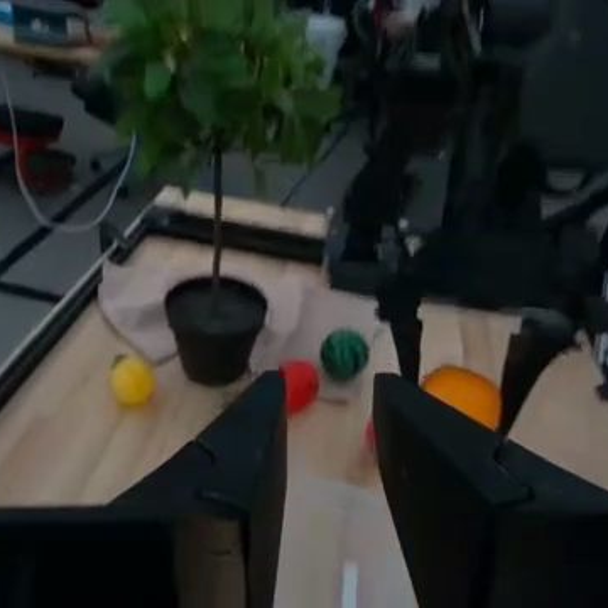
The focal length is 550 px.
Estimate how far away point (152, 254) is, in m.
0.89
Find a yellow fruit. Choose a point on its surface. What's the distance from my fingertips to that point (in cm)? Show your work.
Where the fingertips would meet: at (333, 405), depth: about 11.0 cm
Yellow fruit: at (130, 372), depth: about 61.5 cm
Forward = object depth - fingertip depth = 61.5 - 11.0 = 50.5 cm
Right of the fingertips: about -18.0 cm
Down from the fingertips: about 5.2 cm
Straight-line distance = sqrt(forward^2 + right^2 + down^2) = sqrt(50.5^2 + (-18.0)^2 + 5.2^2) = 53.9 cm
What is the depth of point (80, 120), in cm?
347.3
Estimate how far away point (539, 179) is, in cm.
28.2
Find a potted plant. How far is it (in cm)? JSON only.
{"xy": [213, 61], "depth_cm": 41.2}
